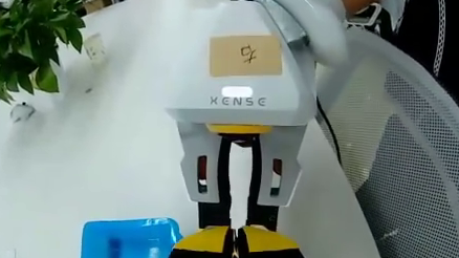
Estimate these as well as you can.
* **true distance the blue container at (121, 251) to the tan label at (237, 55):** 10.9 in.
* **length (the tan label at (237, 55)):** 1.0 in.
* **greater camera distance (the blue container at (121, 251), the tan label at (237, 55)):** The blue container.
